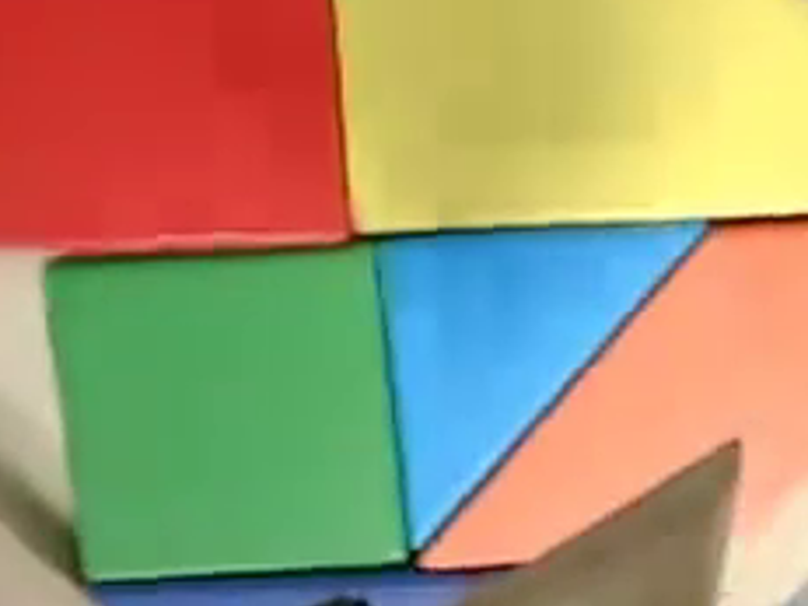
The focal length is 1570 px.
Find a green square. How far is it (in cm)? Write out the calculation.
Position in the image: (225, 404)
Edges: (69, 421), (391, 403)
Apparent size = √((391 − 69)² + (421 − 403)²) = 323 px
Physical size ≈ 3.5 cm
Distance = focal length × physical size ÷ apparent size = 1570 × 3.5 ÷ 323 = 17.0 cm
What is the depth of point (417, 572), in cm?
17.5
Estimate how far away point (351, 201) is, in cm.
16.6
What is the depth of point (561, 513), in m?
0.173
